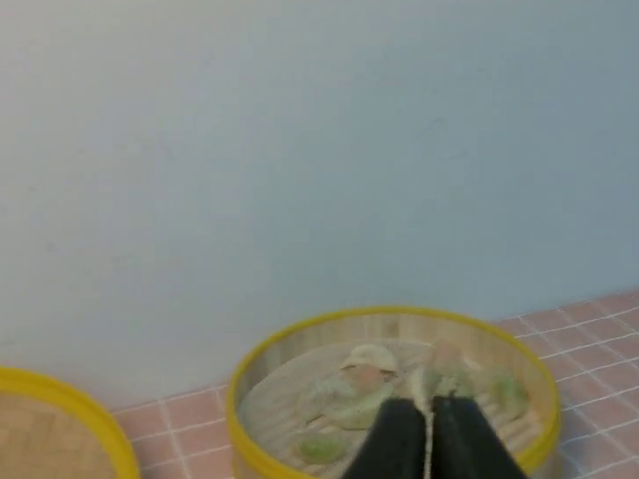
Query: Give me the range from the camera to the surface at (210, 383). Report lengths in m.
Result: approximately 0.752 m
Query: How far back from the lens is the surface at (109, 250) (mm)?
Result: approximately 665 mm
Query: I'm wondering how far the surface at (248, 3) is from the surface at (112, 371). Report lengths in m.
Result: approximately 0.334 m
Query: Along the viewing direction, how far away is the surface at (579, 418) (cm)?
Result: approximately 67.6 cm
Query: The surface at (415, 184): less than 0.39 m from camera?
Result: no
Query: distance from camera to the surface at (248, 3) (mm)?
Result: approximately 620 mm
